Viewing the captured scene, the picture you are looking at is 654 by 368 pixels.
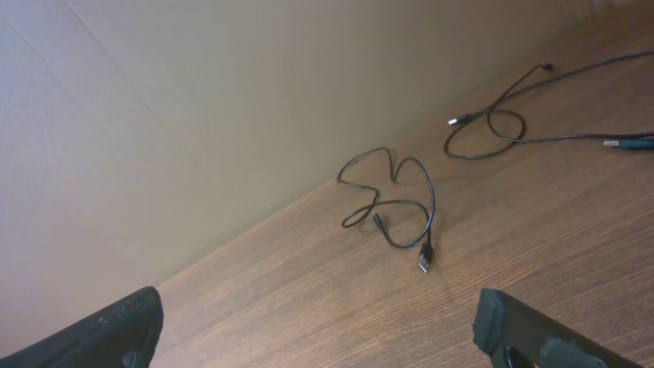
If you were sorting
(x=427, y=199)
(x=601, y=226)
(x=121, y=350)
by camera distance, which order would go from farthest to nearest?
(x=427, y=199), (x=601, y=226), (x=121, y=350)

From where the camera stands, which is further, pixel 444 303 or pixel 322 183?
pixel 322 183

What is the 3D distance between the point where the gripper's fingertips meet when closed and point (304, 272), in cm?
35.6

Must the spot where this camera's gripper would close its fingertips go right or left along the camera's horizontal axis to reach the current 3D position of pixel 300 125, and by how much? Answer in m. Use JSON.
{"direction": "left", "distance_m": 0.041}

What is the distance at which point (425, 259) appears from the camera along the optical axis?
334mm

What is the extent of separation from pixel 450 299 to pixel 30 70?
0.703 meters

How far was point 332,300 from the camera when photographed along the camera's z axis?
0.367 metres

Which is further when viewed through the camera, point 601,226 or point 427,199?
point 427,199

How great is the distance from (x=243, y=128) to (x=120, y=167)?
0.800 ft

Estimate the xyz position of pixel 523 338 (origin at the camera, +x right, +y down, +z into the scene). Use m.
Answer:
(0.045, 0.035, 0.075)

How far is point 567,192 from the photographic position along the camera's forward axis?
30.0 centimetres

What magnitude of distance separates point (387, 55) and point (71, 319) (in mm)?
874

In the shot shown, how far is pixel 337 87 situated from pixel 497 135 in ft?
0.885

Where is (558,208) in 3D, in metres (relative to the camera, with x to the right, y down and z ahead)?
(0.209, 0.022, 0.293)

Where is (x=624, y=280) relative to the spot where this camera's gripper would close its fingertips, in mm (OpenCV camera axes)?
(201, 31, 125)

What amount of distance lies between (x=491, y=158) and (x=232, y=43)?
1.403 feet

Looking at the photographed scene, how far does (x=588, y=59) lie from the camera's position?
17.71 inches

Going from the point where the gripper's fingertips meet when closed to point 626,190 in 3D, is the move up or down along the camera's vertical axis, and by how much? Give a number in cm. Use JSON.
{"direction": "up", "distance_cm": 2.8}

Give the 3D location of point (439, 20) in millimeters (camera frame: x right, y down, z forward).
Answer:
(191, -267, 543)

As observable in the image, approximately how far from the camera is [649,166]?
0.276m

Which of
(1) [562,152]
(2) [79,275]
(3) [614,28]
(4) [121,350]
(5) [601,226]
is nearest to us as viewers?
(4) [121,350]

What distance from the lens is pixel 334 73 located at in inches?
22.34

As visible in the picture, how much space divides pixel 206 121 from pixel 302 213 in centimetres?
23.6

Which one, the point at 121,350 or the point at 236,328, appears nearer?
the point at 121,350

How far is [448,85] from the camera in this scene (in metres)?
0.587

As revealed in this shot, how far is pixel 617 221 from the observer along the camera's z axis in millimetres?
254

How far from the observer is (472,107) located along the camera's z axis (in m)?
0.533
